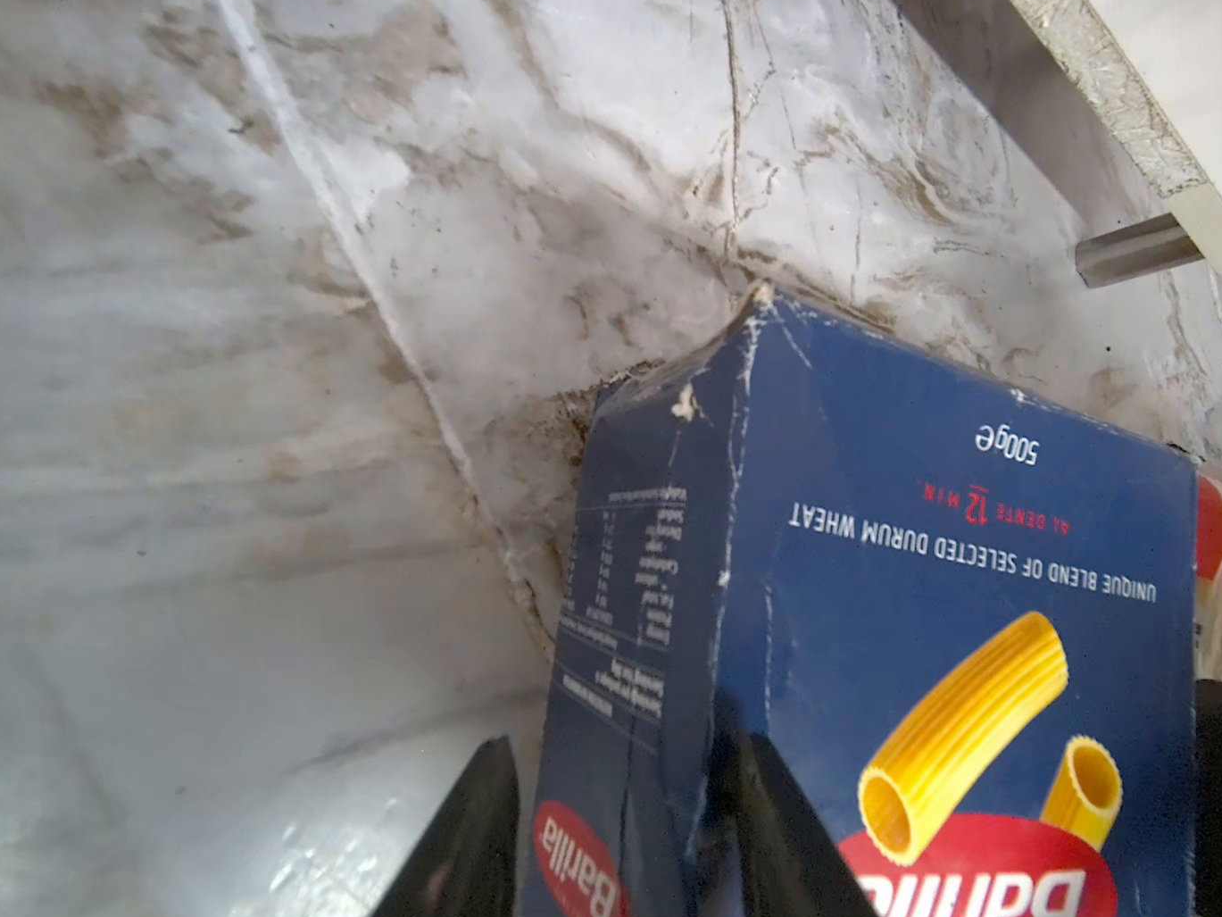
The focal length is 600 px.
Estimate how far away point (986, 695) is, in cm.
12.0
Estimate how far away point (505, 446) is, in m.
0.149
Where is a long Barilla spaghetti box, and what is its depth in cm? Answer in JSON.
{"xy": [885, 557], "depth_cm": 11.1}
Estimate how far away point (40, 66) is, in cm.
11.1
